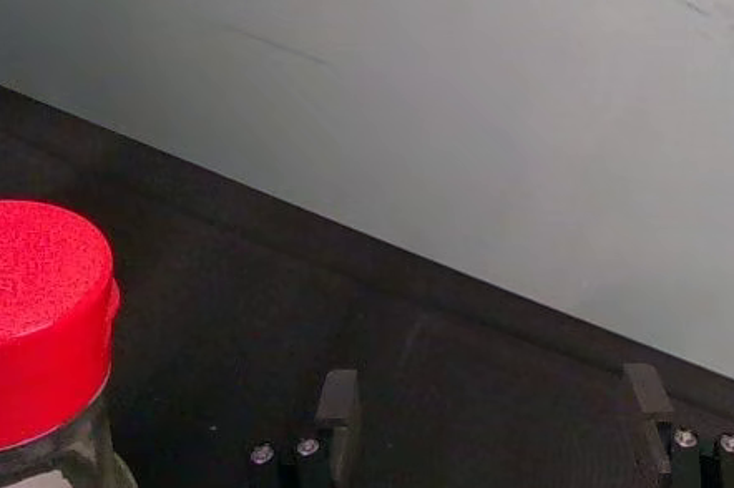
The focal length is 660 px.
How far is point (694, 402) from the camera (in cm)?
35.4
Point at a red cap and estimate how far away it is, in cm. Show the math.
Position in the image: (17, 291)
Edges: (16, 201), (16, 444)
Size in the image = 444 - 201 = 243 px
Physical size ~ 3.4 cm
Distance = focal length * physical size / size in the image = 660 * 3.4 / 243 = 9.2 cm
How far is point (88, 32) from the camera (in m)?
0.729
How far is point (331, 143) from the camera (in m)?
0.730
